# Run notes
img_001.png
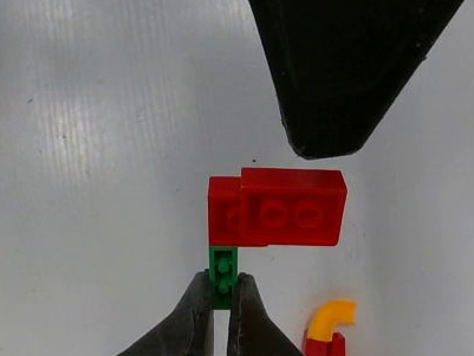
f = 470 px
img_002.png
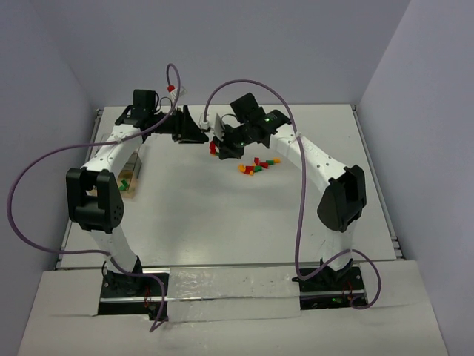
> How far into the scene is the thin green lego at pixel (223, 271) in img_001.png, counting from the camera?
It's 131 mm away.
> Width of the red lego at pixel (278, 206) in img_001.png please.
I'd say 18 mm.
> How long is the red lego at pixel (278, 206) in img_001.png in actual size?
About 33 mm, I think.
